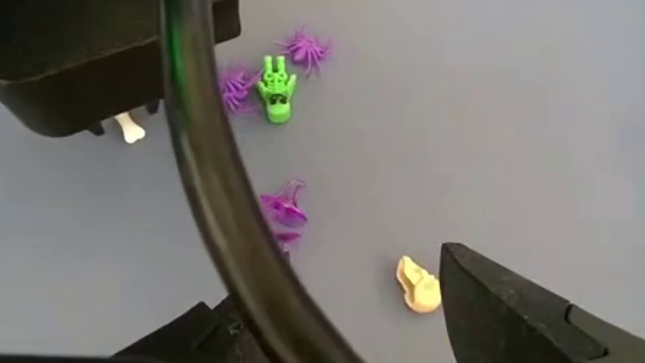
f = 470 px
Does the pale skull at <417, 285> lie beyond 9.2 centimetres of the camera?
Yes
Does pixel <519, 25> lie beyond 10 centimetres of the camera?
Yes
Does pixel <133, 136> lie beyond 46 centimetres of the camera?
No
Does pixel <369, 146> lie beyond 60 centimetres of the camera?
No
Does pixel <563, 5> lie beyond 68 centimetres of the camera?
No
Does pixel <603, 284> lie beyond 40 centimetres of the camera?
No
